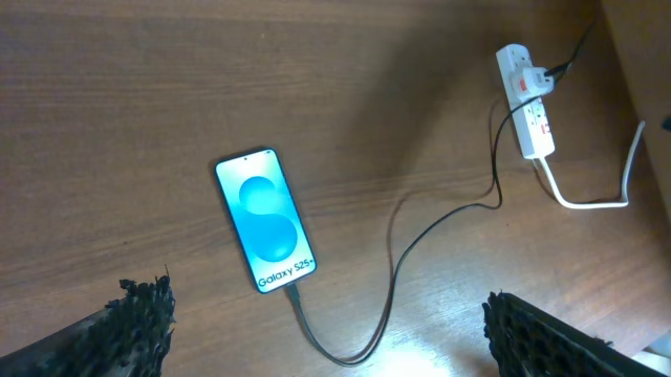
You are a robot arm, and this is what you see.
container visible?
No
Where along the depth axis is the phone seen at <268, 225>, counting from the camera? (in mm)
Approx. 397 millimeters
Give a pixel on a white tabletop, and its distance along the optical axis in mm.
Not in the image
